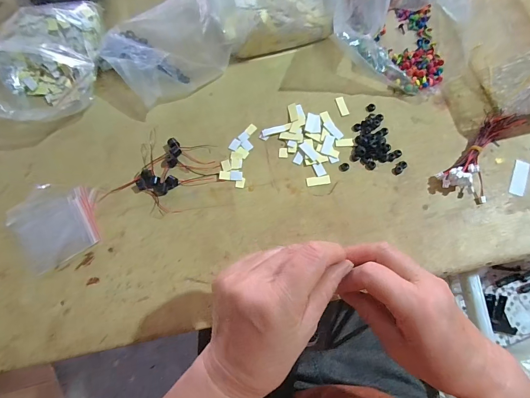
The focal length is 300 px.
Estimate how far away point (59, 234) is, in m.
0.345
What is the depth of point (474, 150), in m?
0.340
